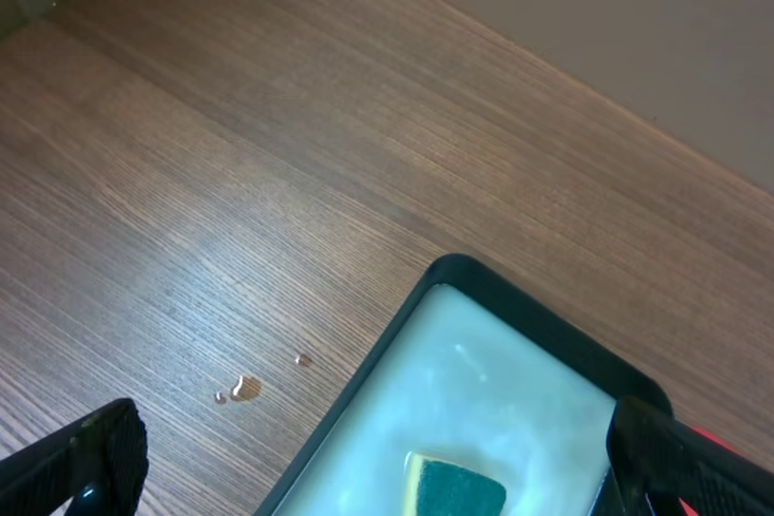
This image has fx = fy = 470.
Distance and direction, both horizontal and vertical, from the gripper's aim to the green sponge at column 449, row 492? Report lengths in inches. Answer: 1.6 right, then 6.6 down
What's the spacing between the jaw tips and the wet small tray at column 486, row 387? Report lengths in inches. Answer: 9.8
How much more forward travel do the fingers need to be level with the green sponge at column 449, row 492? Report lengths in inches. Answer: 4.4
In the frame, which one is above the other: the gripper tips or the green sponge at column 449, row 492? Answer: the gripper tips
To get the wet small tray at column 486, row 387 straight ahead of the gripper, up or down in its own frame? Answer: down
